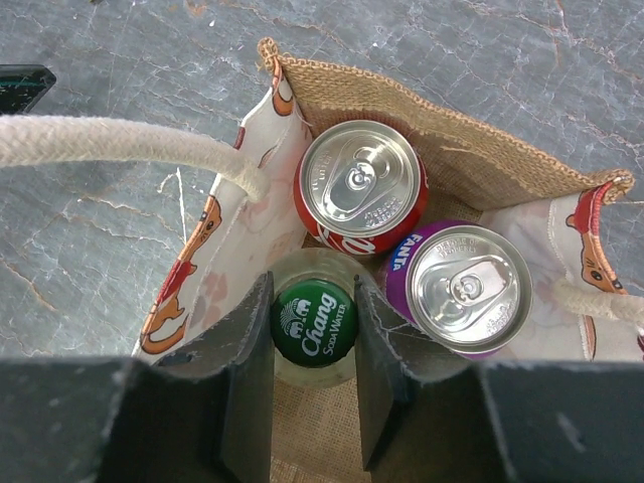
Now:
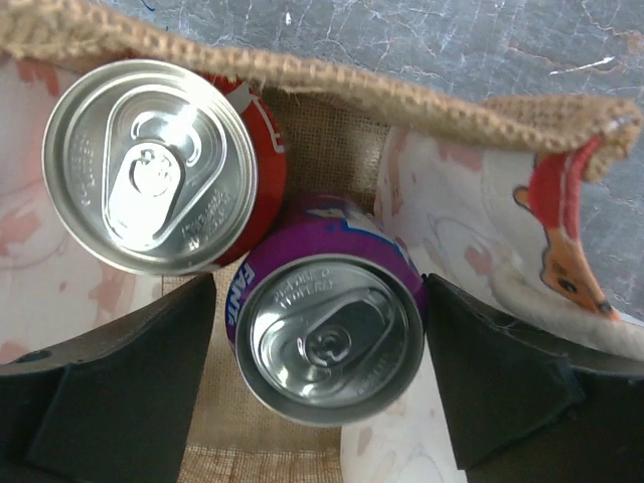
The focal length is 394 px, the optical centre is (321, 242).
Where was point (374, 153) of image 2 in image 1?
hidden
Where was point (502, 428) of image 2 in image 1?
on the gripper
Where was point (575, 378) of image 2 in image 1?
on the gripper
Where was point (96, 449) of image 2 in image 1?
on the gripper
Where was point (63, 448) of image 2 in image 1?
on the gripper
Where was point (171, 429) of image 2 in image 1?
on the gripper
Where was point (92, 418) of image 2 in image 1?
on the gripper
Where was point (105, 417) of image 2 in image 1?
on the gripper
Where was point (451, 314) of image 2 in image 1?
on the gripper
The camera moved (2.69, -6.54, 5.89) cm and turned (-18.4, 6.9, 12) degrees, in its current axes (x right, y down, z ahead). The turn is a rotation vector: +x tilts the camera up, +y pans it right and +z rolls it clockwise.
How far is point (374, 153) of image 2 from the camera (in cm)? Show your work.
Match in image 1: hidden, so can't triangulate
Depth by eye ~ 20.8 cm
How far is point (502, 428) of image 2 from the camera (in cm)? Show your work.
Match in image 1: it moves with the camera, so can't triangulate
Depth by eye ~ 8.6 cm
